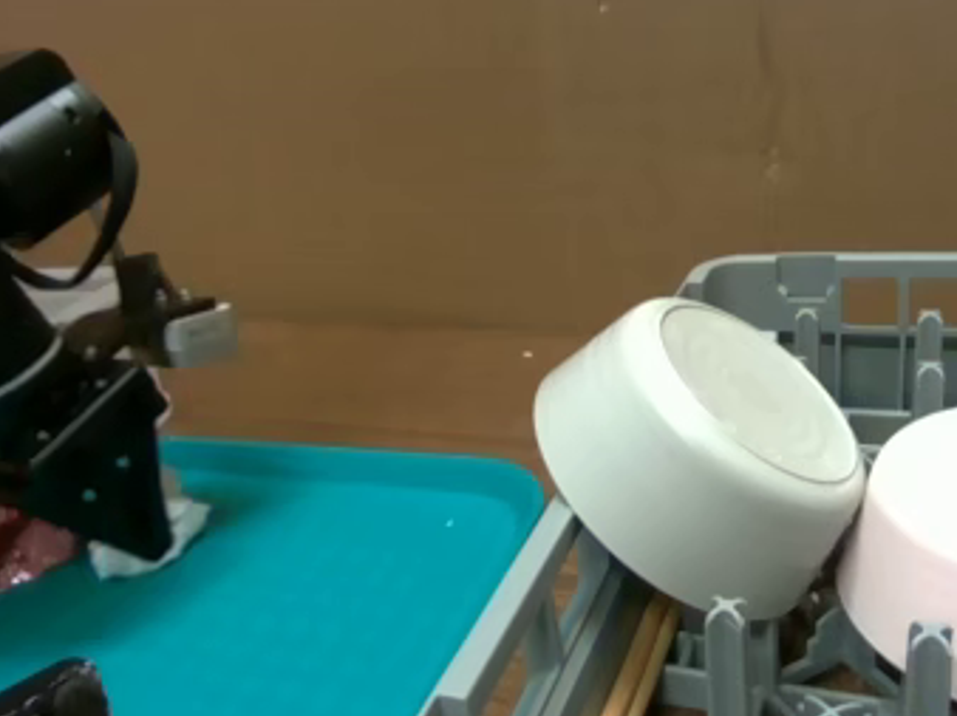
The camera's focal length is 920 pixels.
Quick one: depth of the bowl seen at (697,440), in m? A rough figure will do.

Close to 0.27 meters.

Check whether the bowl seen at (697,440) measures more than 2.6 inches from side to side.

Yes

